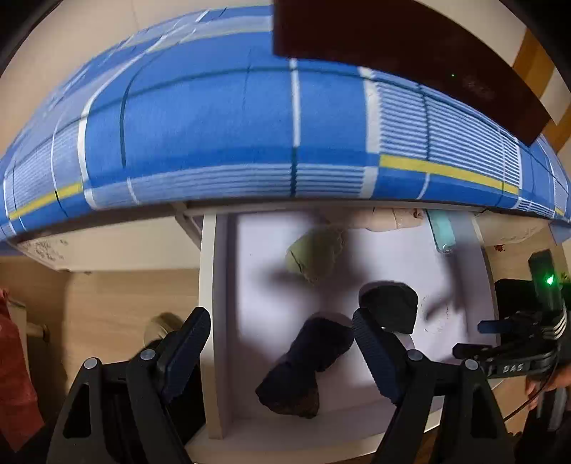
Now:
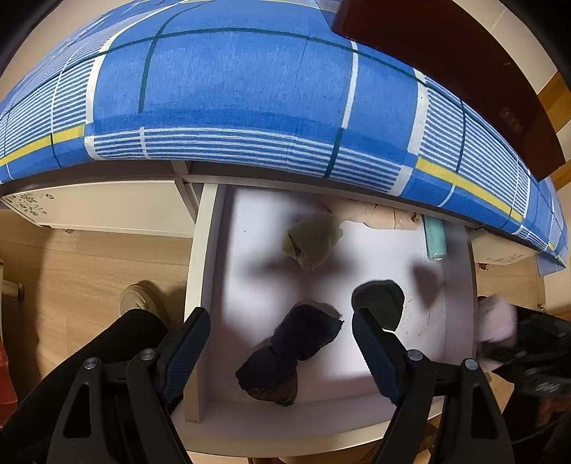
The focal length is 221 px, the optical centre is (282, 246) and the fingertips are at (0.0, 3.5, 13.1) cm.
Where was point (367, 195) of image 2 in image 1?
[347, 202]
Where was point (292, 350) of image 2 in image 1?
[309, 362]
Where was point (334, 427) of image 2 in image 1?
[358, 434]
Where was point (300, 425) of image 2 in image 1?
[324, 435]
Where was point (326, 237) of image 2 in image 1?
[328, 248]
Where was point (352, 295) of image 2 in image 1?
[359, 300]
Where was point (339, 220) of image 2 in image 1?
[338, 230]
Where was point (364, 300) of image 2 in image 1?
[373, 304]
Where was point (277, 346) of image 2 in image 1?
[293, 359]
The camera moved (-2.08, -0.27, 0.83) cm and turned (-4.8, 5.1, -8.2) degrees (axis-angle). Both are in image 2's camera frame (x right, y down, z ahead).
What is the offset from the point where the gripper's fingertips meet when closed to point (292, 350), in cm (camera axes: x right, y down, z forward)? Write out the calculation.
Match in image 1: (309, 362)
Lens distortion: large, but it has little effect on this depth
Without the rotation = (309, 362) rotated by (4.8, -5.1, 8.2) degrees = (274, 340)
Parallax in x = 274 − 292 = -18 px
Pixels from centre = 274 − 282 = -8 px
Depth = (focal length × move right − pixels from centre × move ahead) / parallax = (221 × (-2.08) − (-8) × 0.83) / (-18) = (-459.68 − (-6.64)) / (-18) = -453.04 / (-18) = 25.2 cm
Right of the camera ≈ 1.3 cm
Down from the camera ≈ 12.9 cm
From the fingertips = (right, down, depth) − fingertips = (1.3, 12.9, 25.2) − (0.0, 3.5, 13.1) = (1.3, 9.4, 12.1) cm
Between the fingers? no
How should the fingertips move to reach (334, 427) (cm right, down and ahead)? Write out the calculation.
Match in image 1: (358, 434)
Lens distortion: large, but it has little effect on this depth
Without the rotation = (358, 434) rotated by (4.8, -5.1, 8.2) degrees = (309, 408)
Parallax in x = 309 − 334 = -25 px
Pixels from centre = 309 − 282 = 27 px
Depth = (focal length × move right − pixels from centre × move ahead) / parallax = (221 × (-2.08) − 27 × 0.83) / (-25) = (-459.68 − 22.41) / (-25) = -482.09 / (-25) = 19.3 cm
Right of the camera ≈ 6.2 cm
Down from the camera ≈ 21.7 cm
From the fingertips = (right, down, depth) − fingertips = (6.2, 21.7, 19.3) − (0.0, 3.5, 13.1) = (6.2, 18.2, 6.2) cm
Between the fingers? no
